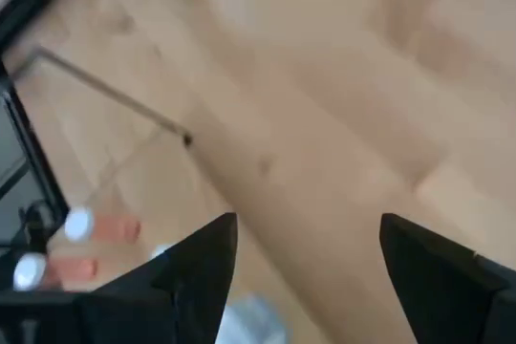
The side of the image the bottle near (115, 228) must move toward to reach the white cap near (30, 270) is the left.
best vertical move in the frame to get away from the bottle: up
